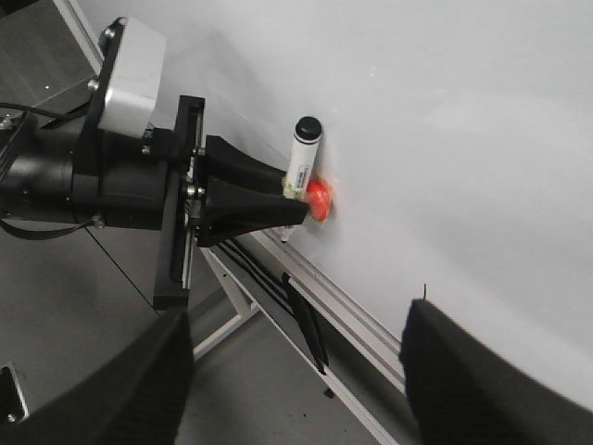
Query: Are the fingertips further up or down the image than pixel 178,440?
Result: up
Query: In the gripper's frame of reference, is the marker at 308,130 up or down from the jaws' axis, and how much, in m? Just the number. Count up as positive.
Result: 0.024
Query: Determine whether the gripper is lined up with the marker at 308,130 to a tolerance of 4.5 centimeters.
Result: yes
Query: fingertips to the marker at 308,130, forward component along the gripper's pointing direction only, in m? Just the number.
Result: 0.160
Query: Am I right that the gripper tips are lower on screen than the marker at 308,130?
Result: yes
